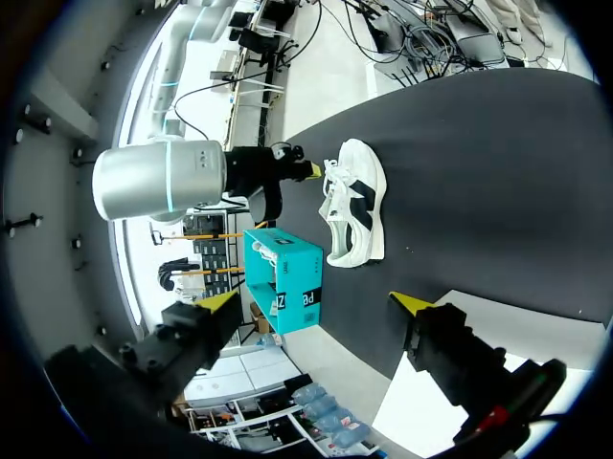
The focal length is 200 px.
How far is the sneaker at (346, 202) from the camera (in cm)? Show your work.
Physical span: about 12.2 cm
Edge pixels: (324, 202), (381, 204)
Span in the image = sqrt((381 - 324)^2 + (204 - 202)^2) = 57 px
Distance = focal length * physical span / span in the image = 200 * 12.2 / 57 = 42.8 cm
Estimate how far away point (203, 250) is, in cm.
265.5
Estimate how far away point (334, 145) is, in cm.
55.5
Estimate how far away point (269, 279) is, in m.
0.975
